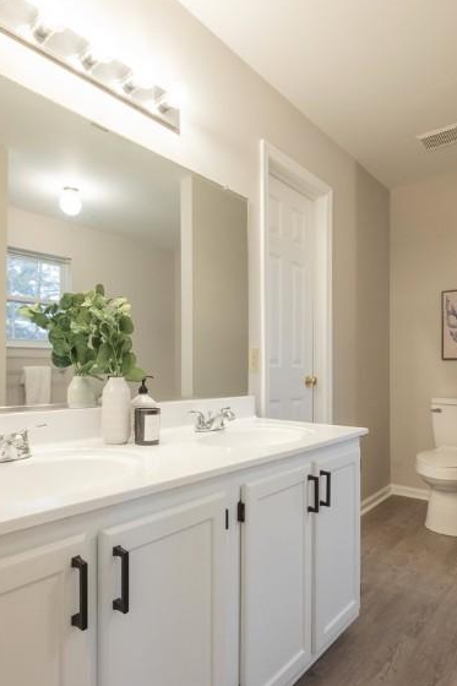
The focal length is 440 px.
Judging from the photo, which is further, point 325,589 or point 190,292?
point 190,292

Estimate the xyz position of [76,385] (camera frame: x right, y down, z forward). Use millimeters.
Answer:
(-489, 139, 1386)

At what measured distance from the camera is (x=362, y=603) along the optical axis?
193cm

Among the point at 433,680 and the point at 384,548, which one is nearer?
the point at 433,680

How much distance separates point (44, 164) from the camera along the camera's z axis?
4.51ft

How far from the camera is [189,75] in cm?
187

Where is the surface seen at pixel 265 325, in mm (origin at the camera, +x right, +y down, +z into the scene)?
(185, -85, 2226)

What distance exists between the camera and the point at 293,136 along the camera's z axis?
2508 mm

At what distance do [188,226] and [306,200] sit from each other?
1197mm

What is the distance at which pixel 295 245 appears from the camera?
8.67 ft

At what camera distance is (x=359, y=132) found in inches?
112

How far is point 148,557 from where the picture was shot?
88 cm

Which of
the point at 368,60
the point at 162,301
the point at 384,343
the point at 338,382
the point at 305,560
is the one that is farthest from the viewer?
the point at 384,343

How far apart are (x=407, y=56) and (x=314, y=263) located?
43.3 inches

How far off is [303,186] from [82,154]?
5.01 feet

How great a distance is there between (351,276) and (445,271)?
94 centimetres

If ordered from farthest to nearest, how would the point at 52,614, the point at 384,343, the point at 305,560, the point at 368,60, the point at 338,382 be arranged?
the point at 384,343
the point at 338,382
the point at 368,60
the point at 305,560
the point at 52,614

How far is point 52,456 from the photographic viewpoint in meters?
1.14

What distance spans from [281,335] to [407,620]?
1462 mm

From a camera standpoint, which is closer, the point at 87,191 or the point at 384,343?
the point at 87,191

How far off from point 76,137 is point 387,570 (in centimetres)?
244

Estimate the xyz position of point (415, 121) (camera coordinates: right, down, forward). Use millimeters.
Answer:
(1129, -1326, 2739)

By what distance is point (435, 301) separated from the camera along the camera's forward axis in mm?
3481
